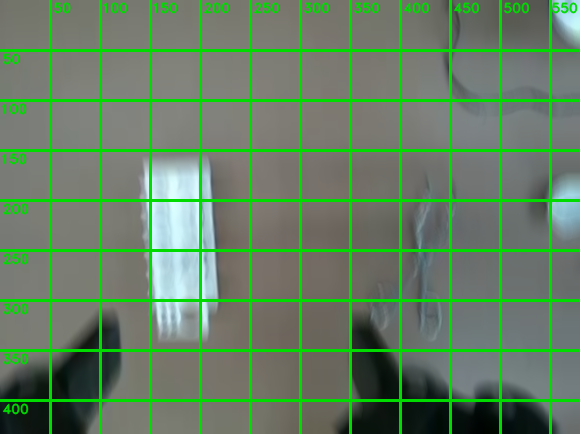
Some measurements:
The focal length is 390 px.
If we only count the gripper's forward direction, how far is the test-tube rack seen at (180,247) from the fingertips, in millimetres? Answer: 358
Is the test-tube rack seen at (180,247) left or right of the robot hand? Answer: left
